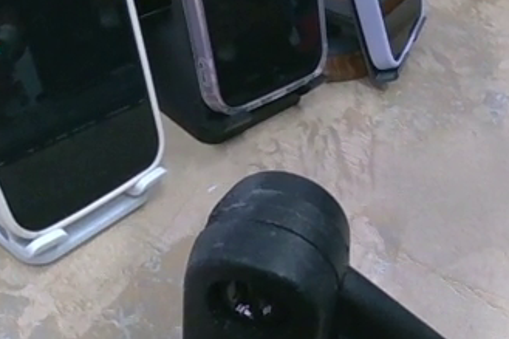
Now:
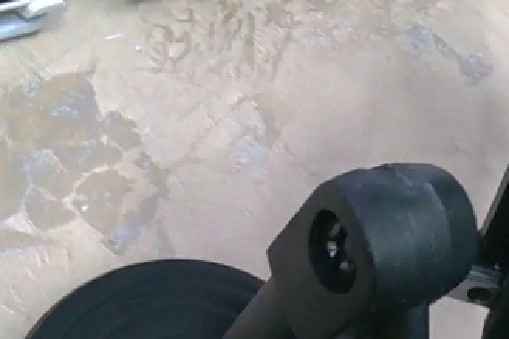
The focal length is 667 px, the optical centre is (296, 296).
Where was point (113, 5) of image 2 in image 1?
[204, 156]
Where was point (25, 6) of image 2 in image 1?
[133, 186]
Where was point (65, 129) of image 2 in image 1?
hidden
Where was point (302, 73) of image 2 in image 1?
[399, 174]
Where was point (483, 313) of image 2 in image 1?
out of view
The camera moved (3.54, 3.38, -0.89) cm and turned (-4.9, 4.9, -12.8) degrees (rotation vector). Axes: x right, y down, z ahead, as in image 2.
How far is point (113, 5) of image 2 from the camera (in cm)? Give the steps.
In image 1: (204, 156)
Lens distortion: small
Without the rotation = (204, 156) rotated by (4.9, -4.9, 12.8) degrees = (184, 69)
Disparity in x = 184 − 113 = 71 px
Pixels from centre = 184 − 296 = -112 px
Depth = (focal length × move right − pixels from centre × move ahead) / disparity = (667 × 3.54 − (-112) × (-0.89)) / 71 = (2361.18 − 99.68) / 71 = 2261.5 / 71 = 31.9 cm
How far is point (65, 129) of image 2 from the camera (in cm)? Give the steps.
In image 1: hidden, so can't triangulate
Estimated depth ≈ 26.5 cm
